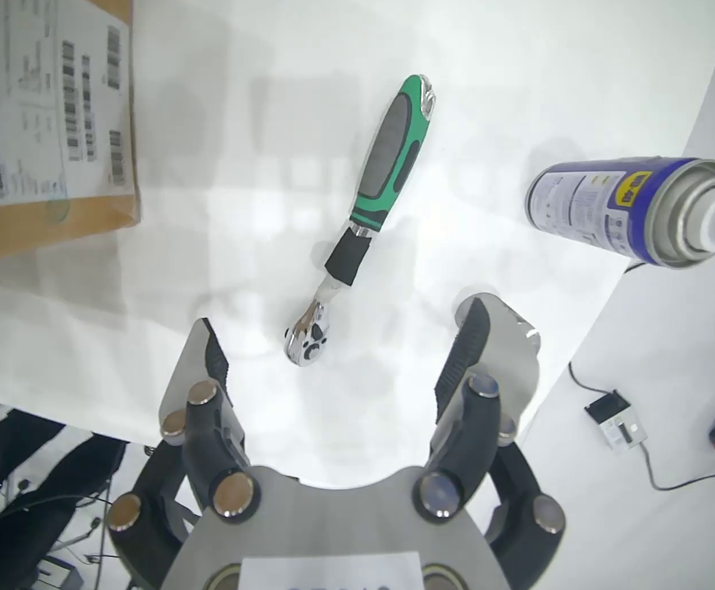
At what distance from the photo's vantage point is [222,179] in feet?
0.631

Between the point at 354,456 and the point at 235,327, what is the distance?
191 millimetres

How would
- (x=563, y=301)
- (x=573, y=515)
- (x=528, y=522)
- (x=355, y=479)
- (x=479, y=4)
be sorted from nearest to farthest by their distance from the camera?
(x=528, y=522)
(x=479, y=4)
(x=563, y=301)
(x=355, y=479)
(x=573, y=515)

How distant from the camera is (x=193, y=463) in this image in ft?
0.211

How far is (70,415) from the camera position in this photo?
29.1cm

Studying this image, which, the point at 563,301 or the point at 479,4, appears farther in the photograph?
the point at 563,301

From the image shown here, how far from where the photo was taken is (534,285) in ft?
0.709

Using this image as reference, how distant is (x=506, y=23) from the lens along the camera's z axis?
155 mm

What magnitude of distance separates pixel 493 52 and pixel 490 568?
0.237 meters

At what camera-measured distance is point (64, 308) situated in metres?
0.235

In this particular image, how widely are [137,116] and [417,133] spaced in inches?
7.47

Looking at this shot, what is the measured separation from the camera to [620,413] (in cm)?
97.1

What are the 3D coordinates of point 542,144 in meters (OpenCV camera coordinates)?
(0.122, -0.098, 0.180)

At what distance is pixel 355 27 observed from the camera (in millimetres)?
158

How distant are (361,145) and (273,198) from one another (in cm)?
7.3

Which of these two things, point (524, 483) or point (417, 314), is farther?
point (417, 314)

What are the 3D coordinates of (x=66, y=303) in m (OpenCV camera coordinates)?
(-0.270, 0.009, 0.233)

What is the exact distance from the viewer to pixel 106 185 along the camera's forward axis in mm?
166

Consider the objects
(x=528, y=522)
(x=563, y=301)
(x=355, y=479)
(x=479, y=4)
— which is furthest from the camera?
(x=355, y=479)

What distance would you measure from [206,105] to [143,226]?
0.105 m

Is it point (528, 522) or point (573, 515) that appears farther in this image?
point (573, 515)

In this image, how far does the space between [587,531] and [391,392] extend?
1932mm

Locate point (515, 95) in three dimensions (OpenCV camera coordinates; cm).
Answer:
(9.9, -12.5, 17.0)
